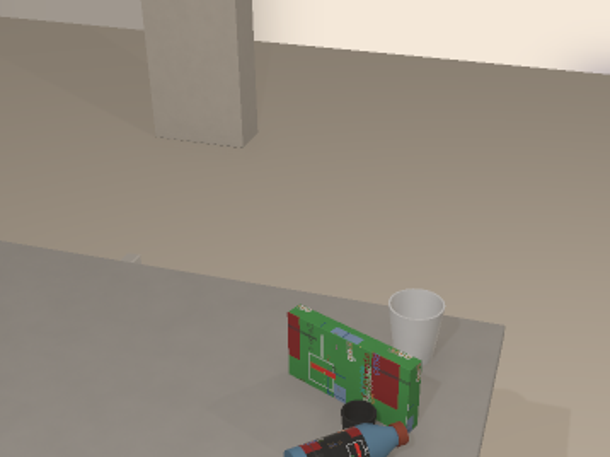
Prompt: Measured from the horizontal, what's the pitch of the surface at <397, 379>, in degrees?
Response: 90

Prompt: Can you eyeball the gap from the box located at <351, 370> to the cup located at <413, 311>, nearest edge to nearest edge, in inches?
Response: 3

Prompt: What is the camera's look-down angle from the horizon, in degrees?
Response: 29

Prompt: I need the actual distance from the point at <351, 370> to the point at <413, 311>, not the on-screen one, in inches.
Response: 7

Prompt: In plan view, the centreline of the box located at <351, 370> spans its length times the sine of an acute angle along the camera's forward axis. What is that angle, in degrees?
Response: 40

